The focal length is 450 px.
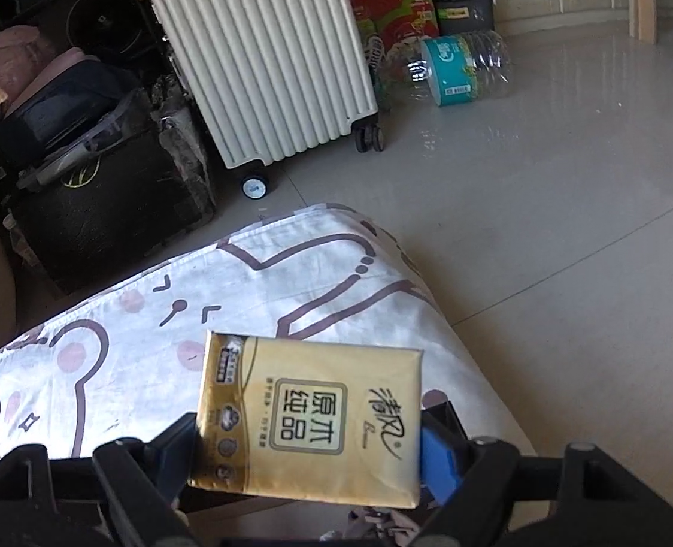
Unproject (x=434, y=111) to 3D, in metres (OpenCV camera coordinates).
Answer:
(0.243, -0.400, 1.029)

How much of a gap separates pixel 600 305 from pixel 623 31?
5.056ft

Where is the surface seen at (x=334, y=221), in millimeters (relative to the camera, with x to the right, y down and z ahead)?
(-2, -58, 502)

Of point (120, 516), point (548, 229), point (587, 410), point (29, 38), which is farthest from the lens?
point (29, 38)

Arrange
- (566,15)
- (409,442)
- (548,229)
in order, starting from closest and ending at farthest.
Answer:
(409,442)
(548,229)
(566,15)

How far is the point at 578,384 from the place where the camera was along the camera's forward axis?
468 mm

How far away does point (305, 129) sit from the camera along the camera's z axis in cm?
88.3

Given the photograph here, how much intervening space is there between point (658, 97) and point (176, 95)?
4.031 feet

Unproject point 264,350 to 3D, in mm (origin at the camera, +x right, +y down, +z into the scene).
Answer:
(-21, 22, 126)

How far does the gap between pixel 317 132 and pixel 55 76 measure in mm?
553

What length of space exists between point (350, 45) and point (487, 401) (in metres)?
0.728

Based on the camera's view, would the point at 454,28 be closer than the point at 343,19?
No

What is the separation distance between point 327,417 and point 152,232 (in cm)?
80.9

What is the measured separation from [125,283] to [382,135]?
69.3 centimetres

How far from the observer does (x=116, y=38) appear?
1036 mm

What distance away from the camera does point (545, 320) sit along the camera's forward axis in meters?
0.544

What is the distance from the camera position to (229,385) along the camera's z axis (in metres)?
0.121

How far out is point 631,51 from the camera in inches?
45.88

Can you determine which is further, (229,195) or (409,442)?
(229,195)

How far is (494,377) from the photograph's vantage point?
507 millimetres

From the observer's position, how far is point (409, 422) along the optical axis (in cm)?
11.5

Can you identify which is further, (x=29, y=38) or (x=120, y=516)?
(x=29, y=38)

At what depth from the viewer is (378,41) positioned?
107.0 centimetres
